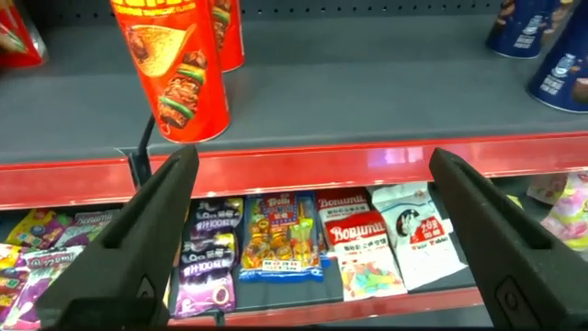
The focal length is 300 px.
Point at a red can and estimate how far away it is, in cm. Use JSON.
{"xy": [179, 74], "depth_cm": 21.8}
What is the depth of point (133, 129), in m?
0.277
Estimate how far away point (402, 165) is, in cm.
27.6
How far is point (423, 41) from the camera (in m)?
0.415
